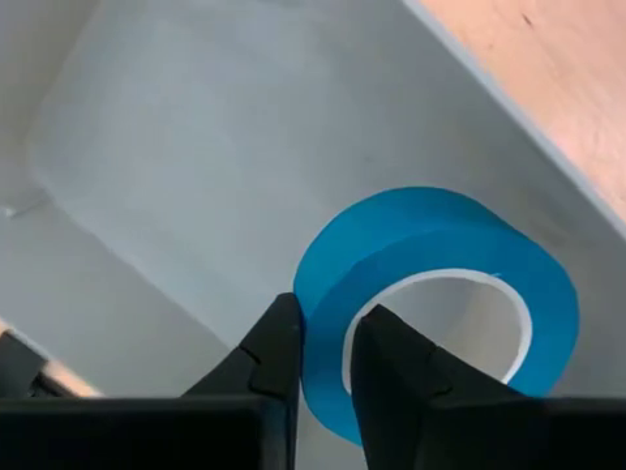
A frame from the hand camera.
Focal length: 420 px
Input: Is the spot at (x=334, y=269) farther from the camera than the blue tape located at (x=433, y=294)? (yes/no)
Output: no
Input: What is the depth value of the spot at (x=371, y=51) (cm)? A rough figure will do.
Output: 14 cm
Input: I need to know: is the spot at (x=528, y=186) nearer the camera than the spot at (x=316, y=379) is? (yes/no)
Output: no
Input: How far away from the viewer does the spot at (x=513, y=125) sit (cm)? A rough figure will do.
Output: 14 cm
